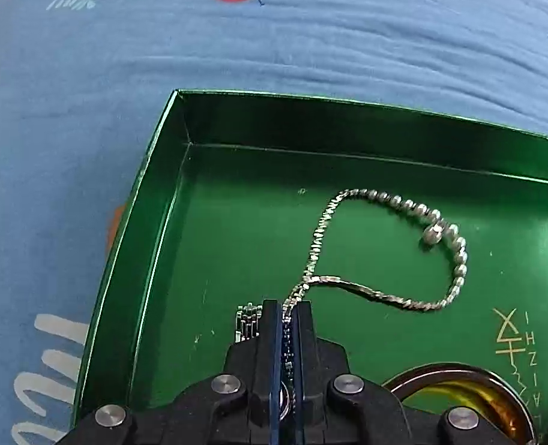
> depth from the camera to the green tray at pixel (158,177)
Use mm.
142 mm
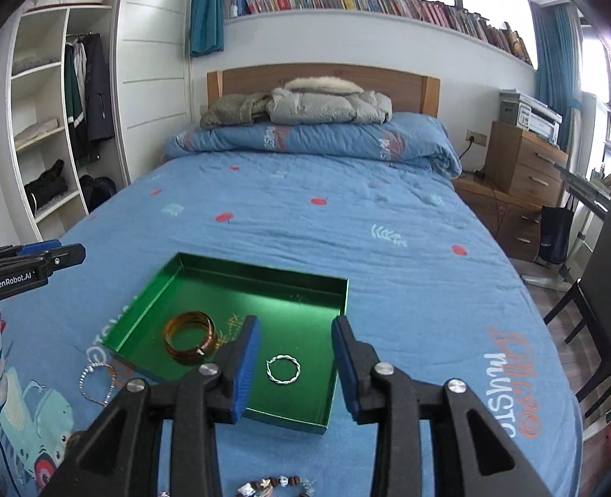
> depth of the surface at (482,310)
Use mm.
353 mm
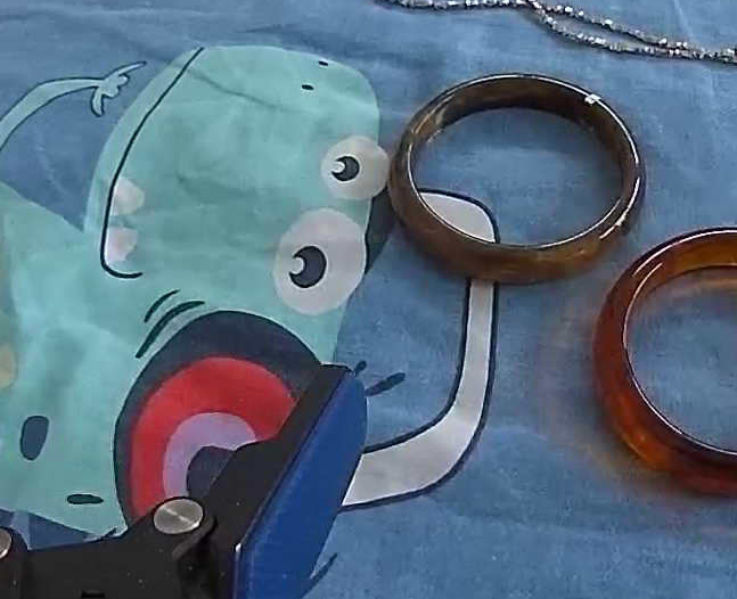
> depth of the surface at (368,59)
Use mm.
240 mm
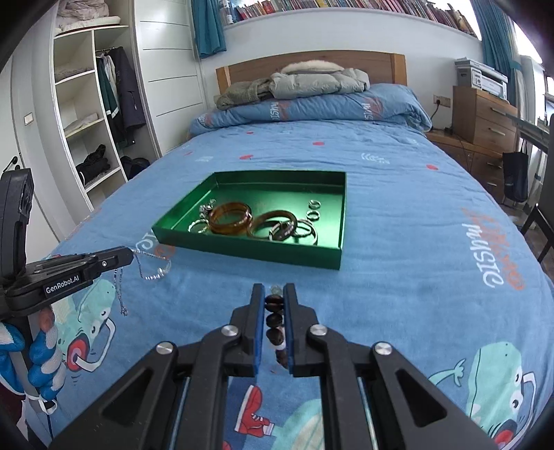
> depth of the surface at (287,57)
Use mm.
1255 mm
